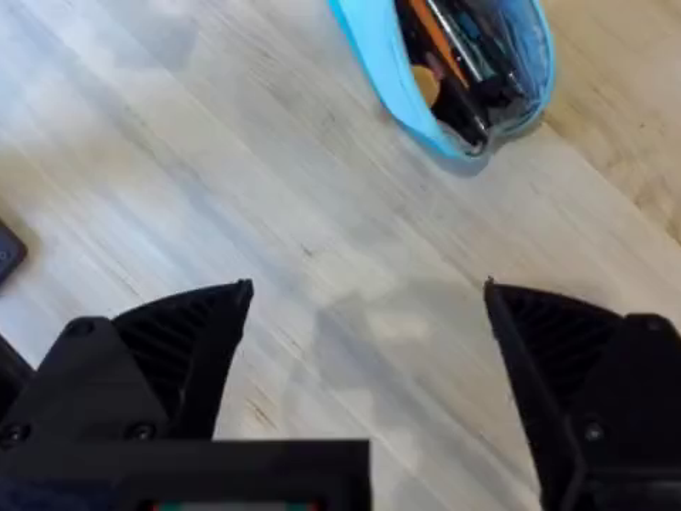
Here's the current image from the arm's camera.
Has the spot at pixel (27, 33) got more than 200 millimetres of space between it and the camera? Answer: yes
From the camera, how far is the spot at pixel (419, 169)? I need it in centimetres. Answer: Depth: 42.6 centimetres.
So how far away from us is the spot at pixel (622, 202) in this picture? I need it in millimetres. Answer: Depth: 407 millimetres.
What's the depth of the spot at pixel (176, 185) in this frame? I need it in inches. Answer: Around 17.7 inches.
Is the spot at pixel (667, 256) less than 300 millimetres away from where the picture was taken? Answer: no
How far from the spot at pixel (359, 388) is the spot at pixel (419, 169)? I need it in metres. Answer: Roughly 0.187 metres.
